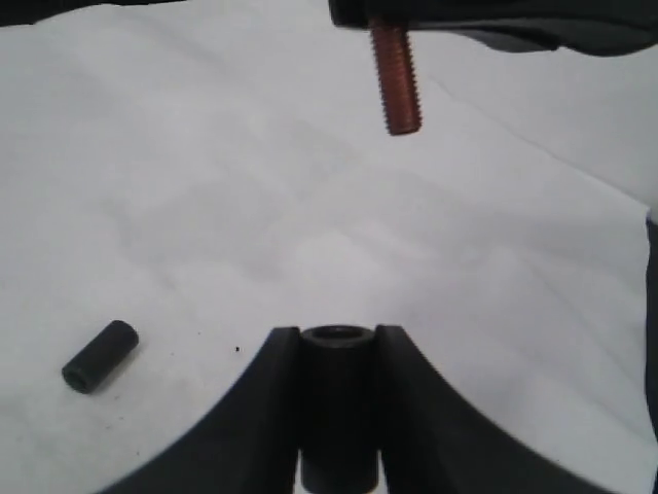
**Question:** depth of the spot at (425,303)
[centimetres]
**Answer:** About 37.2 cm.

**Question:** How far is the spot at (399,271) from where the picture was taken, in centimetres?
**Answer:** The spot at (399,271) sits about 38.8 cm away.

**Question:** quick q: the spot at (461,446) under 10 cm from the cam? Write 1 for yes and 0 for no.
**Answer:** 1

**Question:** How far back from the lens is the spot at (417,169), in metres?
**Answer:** It's about 0.504 m away.

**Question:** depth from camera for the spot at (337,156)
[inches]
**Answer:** It's about 18.5 in away.

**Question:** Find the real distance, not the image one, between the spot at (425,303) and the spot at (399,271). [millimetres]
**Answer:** They're about 32 mm apart.

